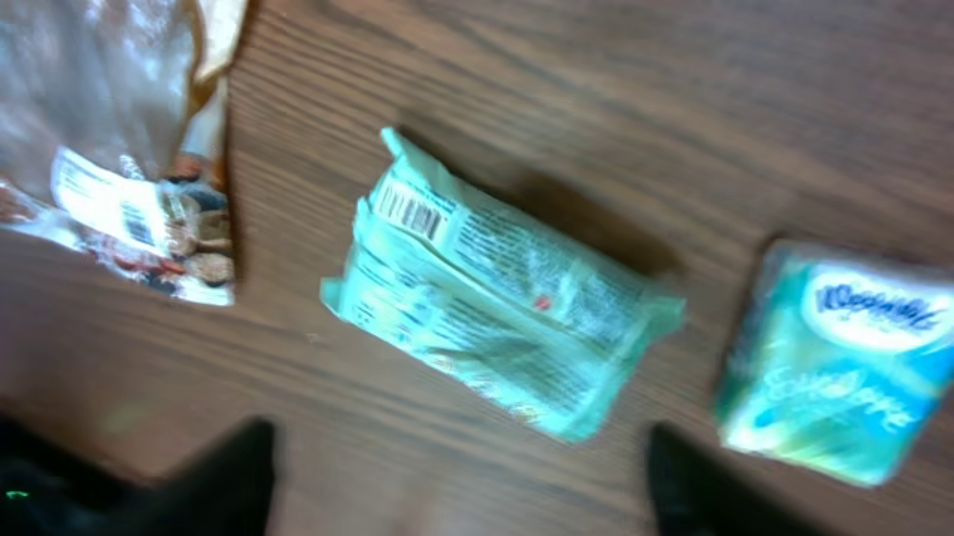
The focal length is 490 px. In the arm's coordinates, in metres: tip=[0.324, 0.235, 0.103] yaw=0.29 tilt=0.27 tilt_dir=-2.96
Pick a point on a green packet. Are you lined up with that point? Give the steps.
Green packet: at (492, 297)
Where the gripper would land: (538, 274)
Error right in the picture ≈ -0.016 m
Error up in the picture ≈ -0.011 m
Picture right, in the arm's axes = (cos(yaw), sin(yaw)) = (cos(0.29), sin(0.29)) = (0.958, 0.286)
Picture up, in the arm's axes = (-sin(yaw), cos(yaw)) = (-0.286, 0.958)
Move = error right × picture right + error up × picture up = -0.016 × (0.958, 0.286) + (-0.011) × (-0.286, 0.958) = (-0.012, -0.015) m
New position = tip + move = (0.324, 0.235) + (-0.012, -0.015) = (0.312, 0.220) m
Length of the move = √((-0.012)² + (-0.015)²) = 0.019 m
Lined up (within 0.02 m)? 0.019 < 0.02, so yes
